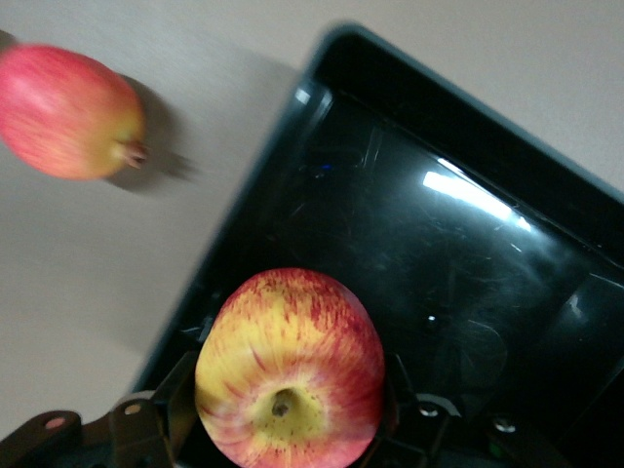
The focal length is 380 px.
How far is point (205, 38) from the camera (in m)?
0.253
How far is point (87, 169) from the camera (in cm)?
22.2
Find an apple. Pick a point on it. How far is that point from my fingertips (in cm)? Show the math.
Where the fingertips would meet: at (291, 381), depth ≈ 16.4 cm
Apple: at (291, 368), depth ≈ 12.4 cm
Forward = object depth - fingertip depth = 12.4 - 16.4 = -4.0 cm
Right of the fingertips ≈ 0.2 cm
Down from the fingertips ≈ -2.0 cm
Straight-line distance = √(forward² + right² + down²) = √((-4.0)² + 0.2² + (-2.0)²) = 4.5 cm
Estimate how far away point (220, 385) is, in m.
0.126
